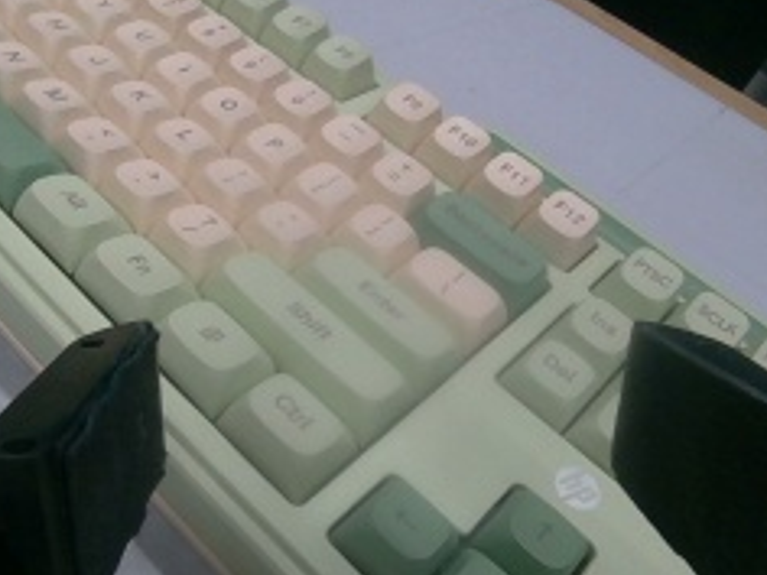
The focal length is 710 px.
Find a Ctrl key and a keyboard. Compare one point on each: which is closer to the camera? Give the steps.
Ctrl key: at (284, 430), depth ≈ 13.3 cm
Keyboard: at (154, 154), depth ≈ 17.9 cm
Depths: 13.3 < 17.9
Answer: Ctrl key
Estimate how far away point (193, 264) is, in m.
0.156
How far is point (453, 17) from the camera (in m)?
0.357
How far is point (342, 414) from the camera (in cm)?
14.3
